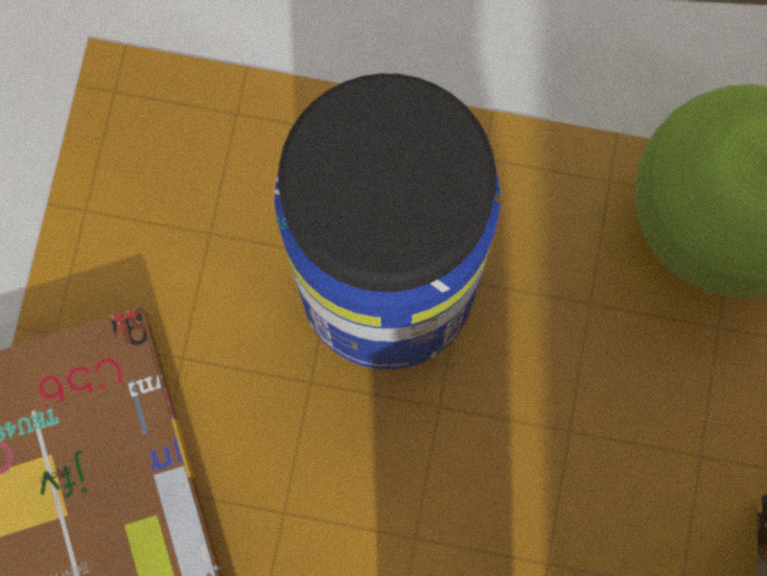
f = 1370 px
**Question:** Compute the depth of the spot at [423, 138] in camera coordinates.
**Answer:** 34.6 cm

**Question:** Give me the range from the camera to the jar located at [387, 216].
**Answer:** 34.1 cm

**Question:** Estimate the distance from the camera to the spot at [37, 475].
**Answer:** 45.1 cm

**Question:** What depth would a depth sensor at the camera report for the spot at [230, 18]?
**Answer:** 49.8 cm

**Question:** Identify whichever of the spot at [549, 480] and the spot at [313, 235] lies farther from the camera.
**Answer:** The spot at [549, 480]

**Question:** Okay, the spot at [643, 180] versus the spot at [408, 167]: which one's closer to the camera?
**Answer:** The spot at [408, 167]

